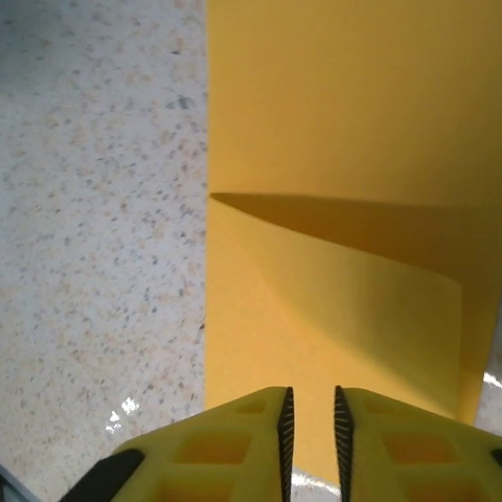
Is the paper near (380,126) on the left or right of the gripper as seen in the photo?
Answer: I'm going with right.
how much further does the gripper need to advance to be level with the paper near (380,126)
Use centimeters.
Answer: Something like 4.2 cm.
